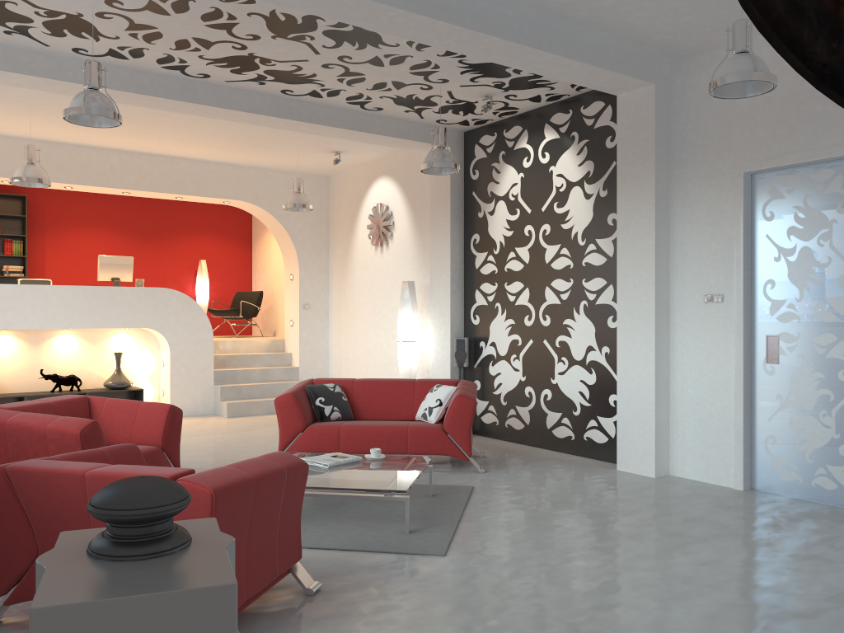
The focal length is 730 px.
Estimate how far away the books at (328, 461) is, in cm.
532.1
